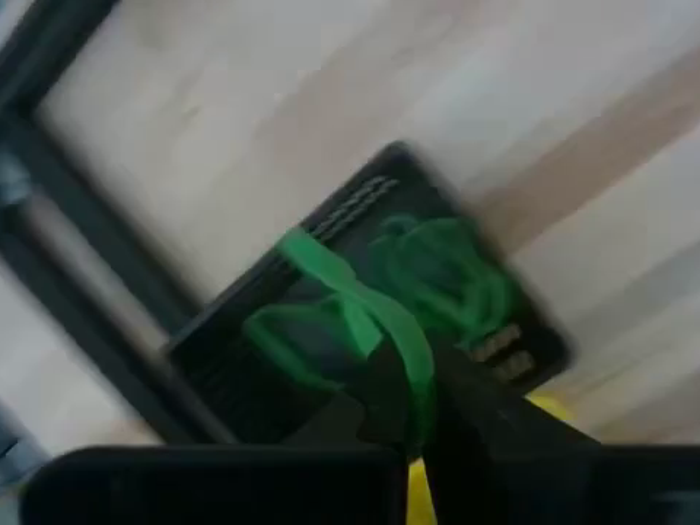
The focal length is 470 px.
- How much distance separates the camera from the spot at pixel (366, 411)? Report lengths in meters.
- approx. 0.066 meters
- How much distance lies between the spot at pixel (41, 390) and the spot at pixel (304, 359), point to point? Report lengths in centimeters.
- approx. 19.4 centimeters
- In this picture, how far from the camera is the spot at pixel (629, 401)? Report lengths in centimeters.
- approx. 23.2 centimeters
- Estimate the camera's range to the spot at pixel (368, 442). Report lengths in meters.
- approx. 0.058 meters
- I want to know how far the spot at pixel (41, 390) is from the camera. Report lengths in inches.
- approx. 12.8 inches
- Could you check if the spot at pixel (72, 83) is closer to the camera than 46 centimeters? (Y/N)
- Y
